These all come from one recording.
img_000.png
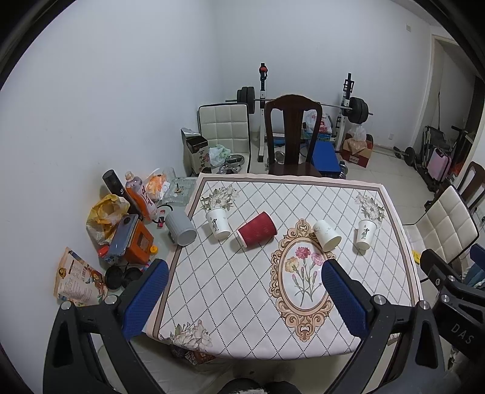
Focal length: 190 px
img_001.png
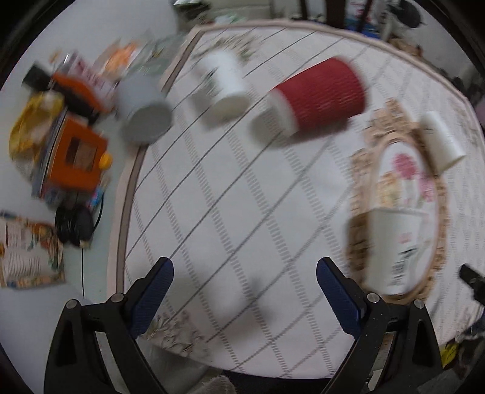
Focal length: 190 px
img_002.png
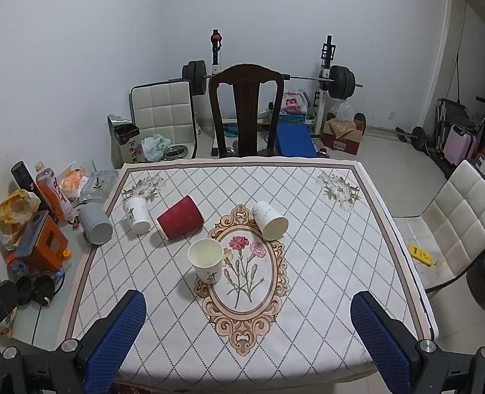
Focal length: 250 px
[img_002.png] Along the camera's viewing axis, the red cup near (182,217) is 581 millimetres out.
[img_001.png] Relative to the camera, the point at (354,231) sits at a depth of 193 millimetres.
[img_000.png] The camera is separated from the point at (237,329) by 406 millimetres.
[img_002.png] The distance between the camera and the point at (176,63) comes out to 2008 millimetres.
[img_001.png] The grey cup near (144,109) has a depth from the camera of 191 millimetres.
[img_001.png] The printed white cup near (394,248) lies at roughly 129 millimetres from the camera.
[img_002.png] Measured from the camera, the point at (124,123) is 1188 millimetres away.
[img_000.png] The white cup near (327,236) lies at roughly 512 millimetres from the camera.
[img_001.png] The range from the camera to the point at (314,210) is 205 millimetres.
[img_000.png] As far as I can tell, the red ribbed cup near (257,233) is 540 millimetres from the camera.
